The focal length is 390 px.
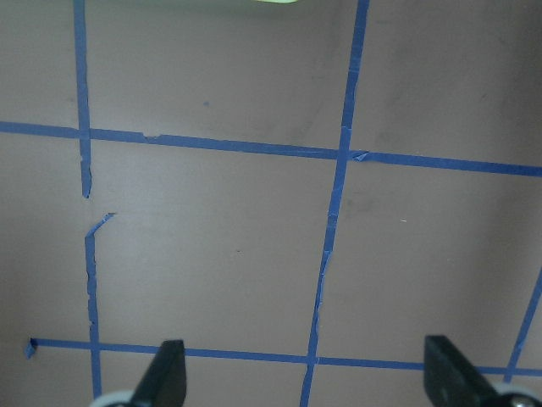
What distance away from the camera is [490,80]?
360 mm

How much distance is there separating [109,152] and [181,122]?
75 mm

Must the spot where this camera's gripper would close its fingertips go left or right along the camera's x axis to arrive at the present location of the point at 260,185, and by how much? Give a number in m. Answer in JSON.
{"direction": "left", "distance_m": 0.024}

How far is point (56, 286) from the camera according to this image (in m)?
0.418

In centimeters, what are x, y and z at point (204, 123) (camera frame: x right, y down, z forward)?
(-6.3, -7.6, 36.7)

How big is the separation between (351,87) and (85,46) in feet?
0.781

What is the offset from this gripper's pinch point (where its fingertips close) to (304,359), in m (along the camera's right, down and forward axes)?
(0.025, 0.121, 0.294)

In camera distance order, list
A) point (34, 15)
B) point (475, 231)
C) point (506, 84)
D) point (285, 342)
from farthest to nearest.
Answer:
point (285, 342) → point (475, 231) → point (506, 84) → point (34, 15)

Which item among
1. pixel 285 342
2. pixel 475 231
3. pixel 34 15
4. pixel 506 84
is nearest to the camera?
pixel 34 15

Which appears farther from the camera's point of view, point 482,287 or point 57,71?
point 482,287

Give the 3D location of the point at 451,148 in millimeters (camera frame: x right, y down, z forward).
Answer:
(174, -54, 380)

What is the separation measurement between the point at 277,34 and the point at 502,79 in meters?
0.210

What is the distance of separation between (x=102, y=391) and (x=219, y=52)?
1.327 feet

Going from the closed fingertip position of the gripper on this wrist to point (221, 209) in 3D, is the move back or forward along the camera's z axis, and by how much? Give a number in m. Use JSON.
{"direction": "forward", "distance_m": 0.234}

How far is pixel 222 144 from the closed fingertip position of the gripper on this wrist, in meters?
0.250

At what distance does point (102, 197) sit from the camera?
388 mm

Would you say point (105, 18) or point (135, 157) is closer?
point (105, 18)

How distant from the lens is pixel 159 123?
36.6 cm

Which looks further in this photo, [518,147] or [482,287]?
[482,287]

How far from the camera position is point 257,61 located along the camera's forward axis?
351 mm

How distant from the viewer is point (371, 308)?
0.435 metres

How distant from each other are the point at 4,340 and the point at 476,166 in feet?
1.765

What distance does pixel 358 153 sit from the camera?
379 mm

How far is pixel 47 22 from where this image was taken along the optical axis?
1.105ft

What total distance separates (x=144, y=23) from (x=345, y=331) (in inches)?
14.64

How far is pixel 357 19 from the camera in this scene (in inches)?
13.44

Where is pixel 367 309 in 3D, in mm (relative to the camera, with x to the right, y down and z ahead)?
(105, 115, 435)
